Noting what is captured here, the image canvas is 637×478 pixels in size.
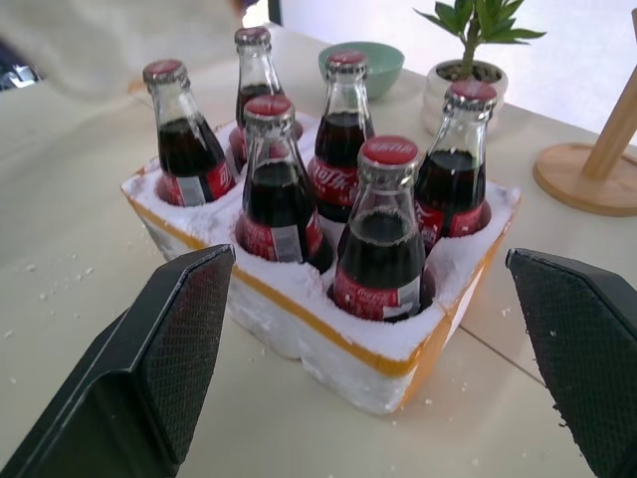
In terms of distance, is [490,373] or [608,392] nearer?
[608,392]

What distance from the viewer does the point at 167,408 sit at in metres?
0.063

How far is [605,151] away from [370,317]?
38.4 centimetres

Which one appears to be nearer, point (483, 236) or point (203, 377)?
point (203, 377)

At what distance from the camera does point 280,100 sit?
0.218 meters

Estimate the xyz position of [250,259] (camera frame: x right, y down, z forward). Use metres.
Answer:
(-0.039, 0.012, 0.244)

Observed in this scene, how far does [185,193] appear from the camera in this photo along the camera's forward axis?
285 mm

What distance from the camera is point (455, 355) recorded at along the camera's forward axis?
300mm

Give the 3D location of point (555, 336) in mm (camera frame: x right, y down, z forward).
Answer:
(50, 20, 81)

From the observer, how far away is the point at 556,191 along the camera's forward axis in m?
0.432

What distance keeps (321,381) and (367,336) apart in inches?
3.82

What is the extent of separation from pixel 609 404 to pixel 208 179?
0.263 meters

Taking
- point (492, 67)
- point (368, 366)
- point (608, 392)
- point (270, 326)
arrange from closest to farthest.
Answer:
point (608, 392), point (368, 366), point (270, 326), point (492, 67)

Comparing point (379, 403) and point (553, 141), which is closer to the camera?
point (379, 403)

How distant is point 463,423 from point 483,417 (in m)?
0.015

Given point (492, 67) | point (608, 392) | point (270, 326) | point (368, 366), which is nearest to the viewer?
point (608, 392)

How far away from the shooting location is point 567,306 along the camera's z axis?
0.077 m

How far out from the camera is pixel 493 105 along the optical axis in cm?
21.3

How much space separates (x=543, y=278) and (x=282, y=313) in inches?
6.81

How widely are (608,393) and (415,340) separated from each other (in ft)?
0.441

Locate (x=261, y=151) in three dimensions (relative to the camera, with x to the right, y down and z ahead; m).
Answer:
(-0.029, -0.049, 0.221)

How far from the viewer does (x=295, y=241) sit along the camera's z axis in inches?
9.61

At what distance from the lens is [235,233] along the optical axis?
0.865 feet
